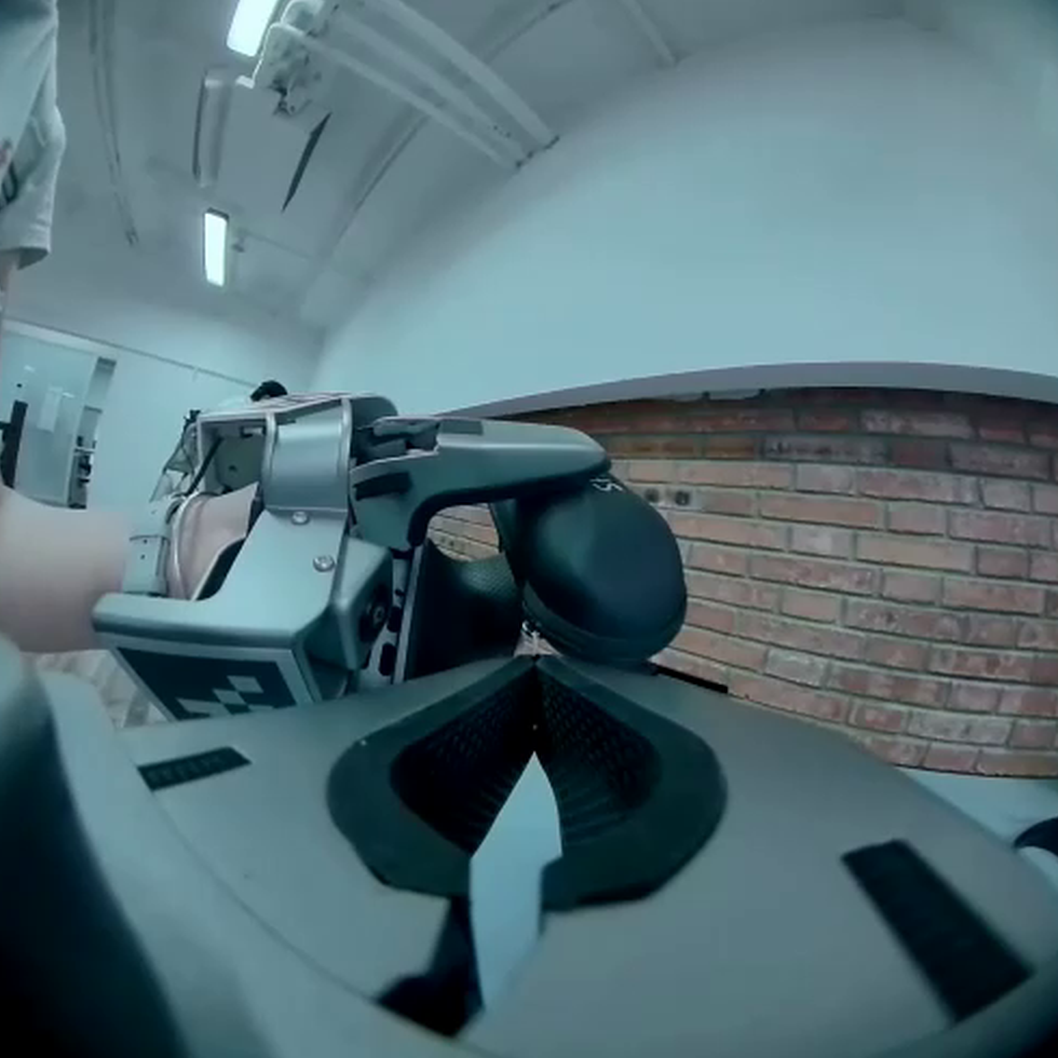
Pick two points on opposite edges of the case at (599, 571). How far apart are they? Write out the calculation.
Physical span: about 6.2 cm
Endpoints: (520, 578), (682, 564)
Span in pixels = sqrt((682 - 520)^2 + (578 - 564)^2) = 163 px
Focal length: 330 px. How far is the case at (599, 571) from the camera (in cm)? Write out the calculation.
Distance from the camera = focal length * physical span / span in pixels = 330 * 6.2 / 163 = 12.6 cm
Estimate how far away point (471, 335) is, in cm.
115.8
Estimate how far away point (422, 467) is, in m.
0.120
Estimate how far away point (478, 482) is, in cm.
12.5
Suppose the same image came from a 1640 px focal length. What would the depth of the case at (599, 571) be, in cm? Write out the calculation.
Distance from the camera = focal length * physical span / span in pixels = 1640 * 6.2 / 163 = 62.4 cm
